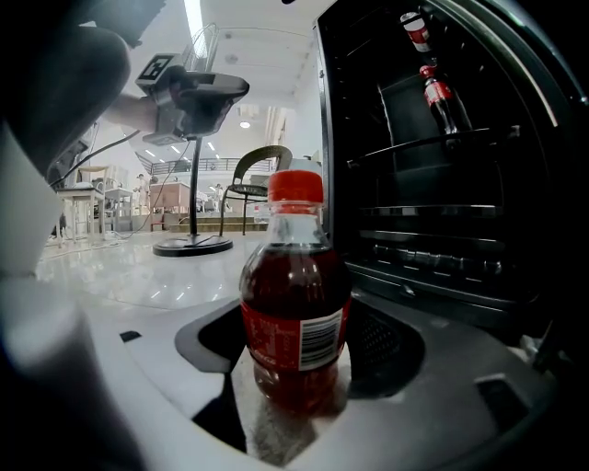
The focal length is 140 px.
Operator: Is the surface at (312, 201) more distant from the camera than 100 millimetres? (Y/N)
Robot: N
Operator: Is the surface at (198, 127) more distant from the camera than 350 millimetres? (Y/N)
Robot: N
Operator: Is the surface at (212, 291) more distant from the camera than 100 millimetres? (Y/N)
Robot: Y
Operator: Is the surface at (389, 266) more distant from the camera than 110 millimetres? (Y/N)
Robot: Y
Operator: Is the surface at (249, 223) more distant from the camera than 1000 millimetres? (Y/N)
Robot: Y
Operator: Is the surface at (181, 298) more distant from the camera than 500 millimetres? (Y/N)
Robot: N
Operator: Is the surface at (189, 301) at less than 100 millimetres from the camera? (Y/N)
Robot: N
